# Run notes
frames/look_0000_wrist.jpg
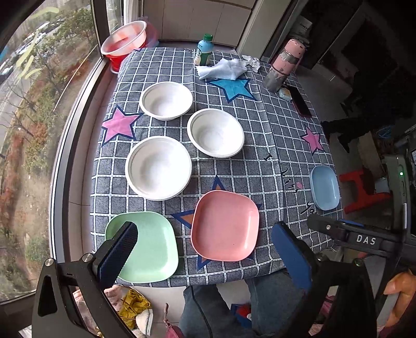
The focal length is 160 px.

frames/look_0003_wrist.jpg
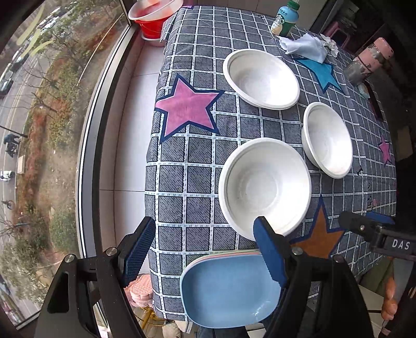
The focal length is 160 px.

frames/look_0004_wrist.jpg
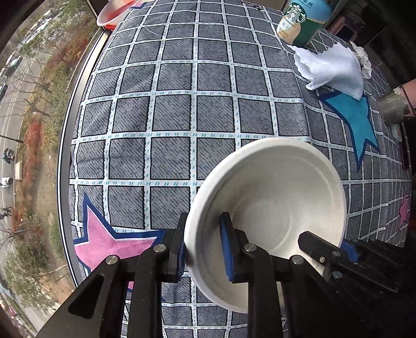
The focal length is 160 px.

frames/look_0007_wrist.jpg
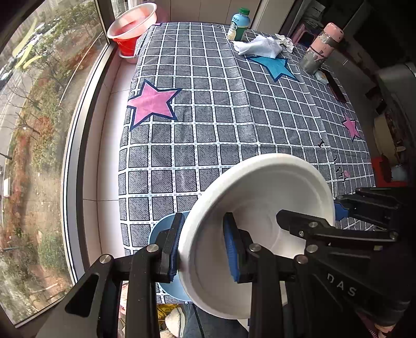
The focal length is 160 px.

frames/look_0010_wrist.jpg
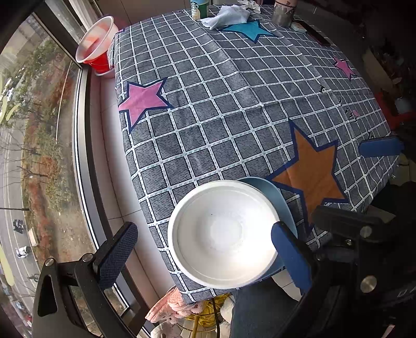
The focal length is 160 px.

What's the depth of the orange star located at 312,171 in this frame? 23.0 cm
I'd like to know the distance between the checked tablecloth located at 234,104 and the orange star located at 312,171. 17.9 cm
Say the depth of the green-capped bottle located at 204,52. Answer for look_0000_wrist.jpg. 41.1 cm
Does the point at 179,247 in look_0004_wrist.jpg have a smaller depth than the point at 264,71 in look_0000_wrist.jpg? yes
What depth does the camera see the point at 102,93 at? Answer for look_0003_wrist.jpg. 61.2 cm
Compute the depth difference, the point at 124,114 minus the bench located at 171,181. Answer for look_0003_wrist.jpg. 55.7 cm
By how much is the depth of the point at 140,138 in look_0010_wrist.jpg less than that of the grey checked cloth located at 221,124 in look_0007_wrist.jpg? 4.2 cm
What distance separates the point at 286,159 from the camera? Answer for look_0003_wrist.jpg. 22.0 cm
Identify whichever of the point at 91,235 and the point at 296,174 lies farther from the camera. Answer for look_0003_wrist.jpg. the point at 91,235
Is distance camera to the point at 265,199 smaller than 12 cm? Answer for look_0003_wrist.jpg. no
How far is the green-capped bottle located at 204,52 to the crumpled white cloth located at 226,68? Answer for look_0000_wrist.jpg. 9.4 cm
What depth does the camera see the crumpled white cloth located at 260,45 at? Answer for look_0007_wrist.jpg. 31.7 cm
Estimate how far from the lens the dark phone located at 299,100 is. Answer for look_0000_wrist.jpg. 52.1 cm
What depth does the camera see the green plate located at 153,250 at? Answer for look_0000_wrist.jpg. 29.5 cm
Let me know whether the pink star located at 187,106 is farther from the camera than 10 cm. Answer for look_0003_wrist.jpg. yes
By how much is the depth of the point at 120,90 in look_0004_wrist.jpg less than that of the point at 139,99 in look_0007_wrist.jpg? 14.5 cm
